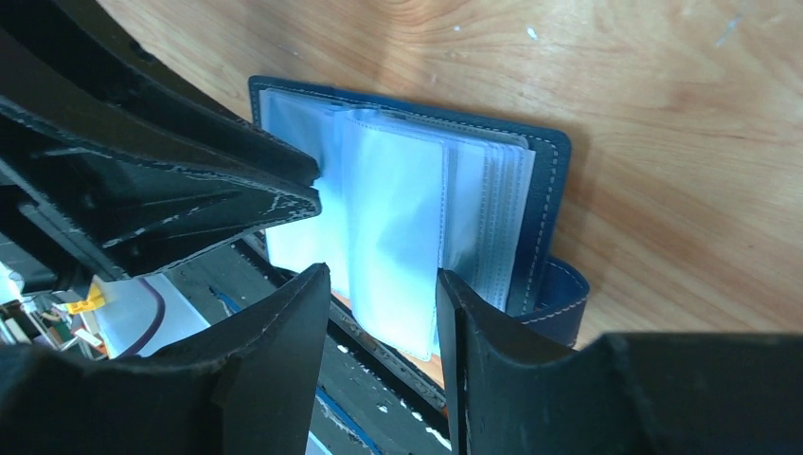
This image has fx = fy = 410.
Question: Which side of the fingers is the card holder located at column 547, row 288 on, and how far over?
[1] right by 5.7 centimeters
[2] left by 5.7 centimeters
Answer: [1] right by 5.7 centimeters

